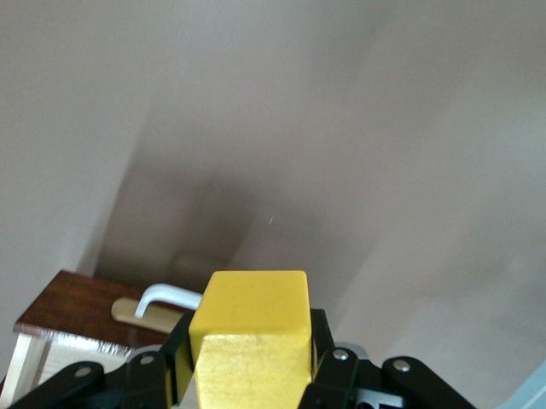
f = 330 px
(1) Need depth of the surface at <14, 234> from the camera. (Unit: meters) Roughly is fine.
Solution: The camera is separated from the surface at <14, 234> by 0.40 meters.
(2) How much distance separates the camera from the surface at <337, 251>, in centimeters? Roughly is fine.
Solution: From the lens, the surface at <337, 251> is about 48 centimeters away.
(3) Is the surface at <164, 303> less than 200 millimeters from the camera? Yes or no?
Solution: No.
